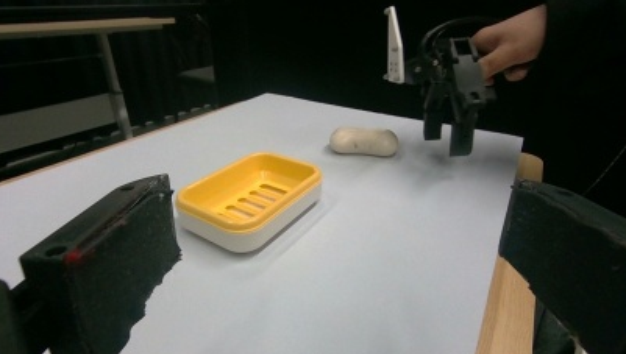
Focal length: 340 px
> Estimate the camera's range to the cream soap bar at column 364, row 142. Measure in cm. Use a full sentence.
The range from the camera to the cream soap bar at column 364, row 142 is 46.1 cm.
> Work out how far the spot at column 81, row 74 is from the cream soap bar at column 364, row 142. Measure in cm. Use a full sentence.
A string stretched from the spot at column 81, row 74 to the cream soap bar at column 364, row 142 would measure 220.7 cm.
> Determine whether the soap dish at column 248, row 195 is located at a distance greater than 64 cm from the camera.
no
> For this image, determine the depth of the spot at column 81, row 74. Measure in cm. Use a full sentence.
The spot at column 81, row 74 has a depth from the camera of 200.6 cm.
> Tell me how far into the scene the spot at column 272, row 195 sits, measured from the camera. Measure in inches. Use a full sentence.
In this image, the depth of the spot at column 272, row 195 is roughly 13.9 in.
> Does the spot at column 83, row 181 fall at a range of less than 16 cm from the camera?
no
